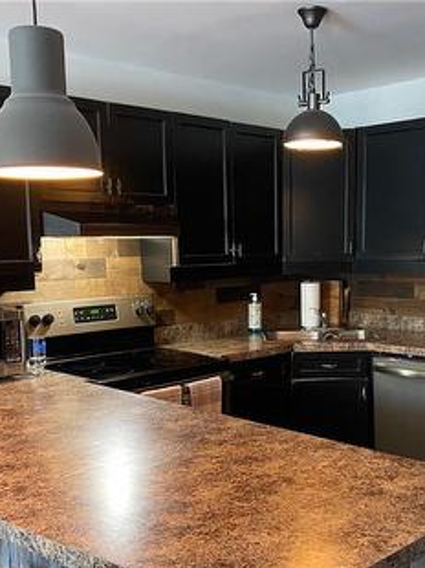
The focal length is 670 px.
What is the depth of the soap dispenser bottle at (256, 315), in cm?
425.0
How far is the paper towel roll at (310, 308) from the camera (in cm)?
435.9
